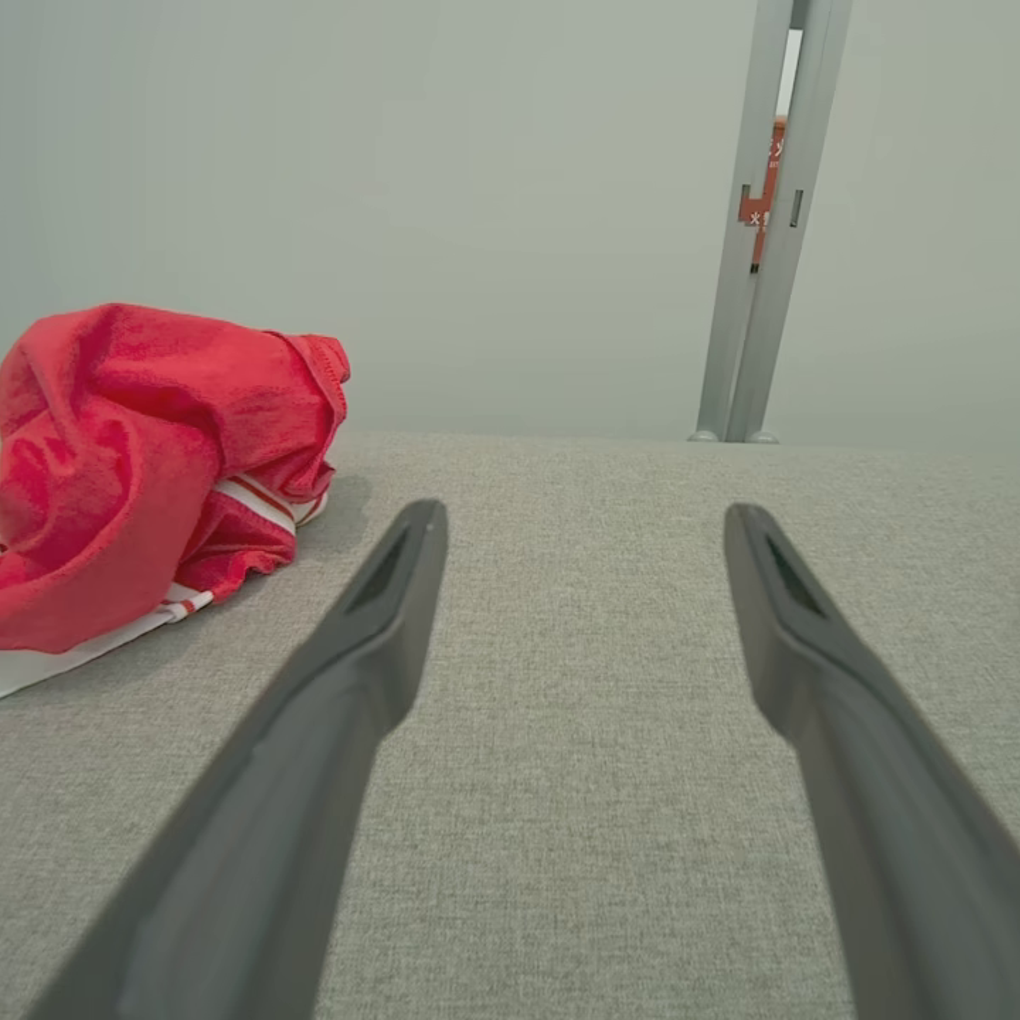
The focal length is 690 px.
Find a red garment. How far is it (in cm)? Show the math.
Position in the image: (157, 401)
Edge pixels: (94, 636), (147, 309)
Size in pixels = √((147 − 94)² + (636 − 309)²) = 331 px
Physical size ≈ 13.2 cm
Distance from the camera = focal length × physical size / size in pixels = 690 × 13.2 / 331 = 27.5 cm
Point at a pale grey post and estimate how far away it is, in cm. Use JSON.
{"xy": [806, 165], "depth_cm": 64.9}
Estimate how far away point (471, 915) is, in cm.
19.3
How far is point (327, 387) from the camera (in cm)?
31.3
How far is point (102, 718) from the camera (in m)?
0.246
